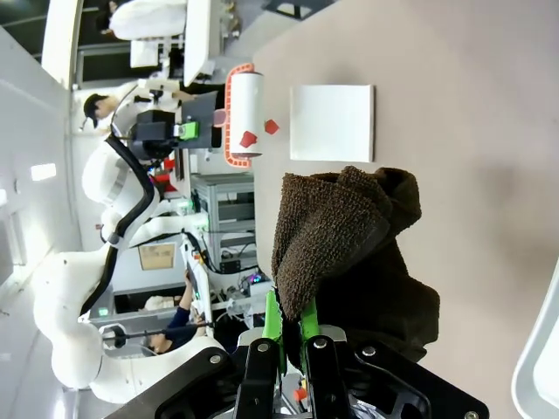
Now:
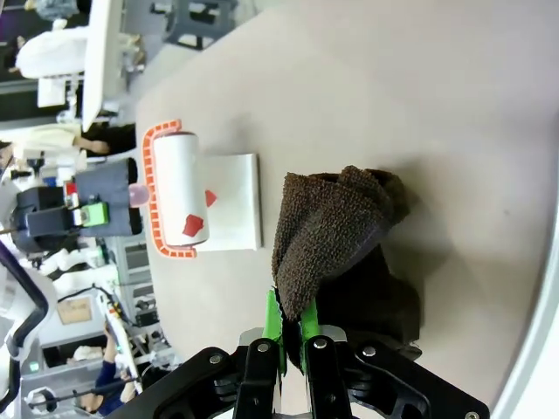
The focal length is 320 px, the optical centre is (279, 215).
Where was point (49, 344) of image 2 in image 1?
[122, 291]
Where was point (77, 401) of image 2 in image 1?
[146, 341]
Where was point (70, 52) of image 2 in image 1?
[164, 16]
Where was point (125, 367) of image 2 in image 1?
[200, 312]
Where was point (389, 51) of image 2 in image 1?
[473, 13]
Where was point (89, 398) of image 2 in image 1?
[159, 339]
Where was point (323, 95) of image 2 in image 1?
[427, 42]
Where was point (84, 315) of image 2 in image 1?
[166, 262]
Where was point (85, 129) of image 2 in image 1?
[186, 84]
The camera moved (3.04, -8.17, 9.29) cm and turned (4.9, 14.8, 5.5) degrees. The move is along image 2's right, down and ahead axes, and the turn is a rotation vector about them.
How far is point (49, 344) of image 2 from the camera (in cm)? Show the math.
Same point in image 1: (122, 291)
Lens distortion: too large to triangulate
Depth by eye ≈ 434.2 cm
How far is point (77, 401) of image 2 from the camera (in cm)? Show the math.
Same point in image 1: (146, 341)
Lens distortion: too large to triangulate
Depth by eye ≈ 183.2 cm
